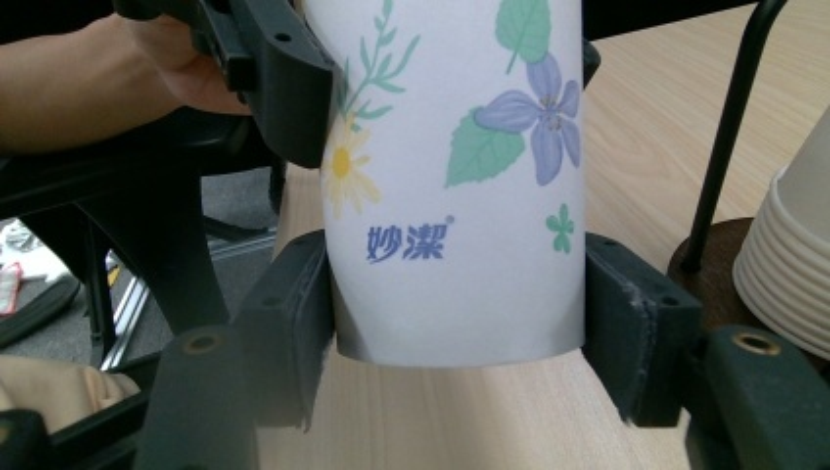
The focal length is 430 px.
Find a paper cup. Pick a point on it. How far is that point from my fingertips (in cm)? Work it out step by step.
Where the fingertips would meet: at (447, 267), depth ≈ 11.2 cm
Paper cup: at (451, 177), depth ≈ 6.2 cm
Forward = object depth - fingertip depth = 6.2 - 11.2 = -5.0 cm
Right of the fingertips ≈ -0.3 cm
Down from the fingertips ≈ -1.7 cm
Total distance = √(forward² + right² + down²) = √((-5.0)² + (-0.3)² + (-1.7)²) = 5.3 cm
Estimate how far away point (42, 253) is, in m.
1.594
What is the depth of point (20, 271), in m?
1.541
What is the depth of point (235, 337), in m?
0.062
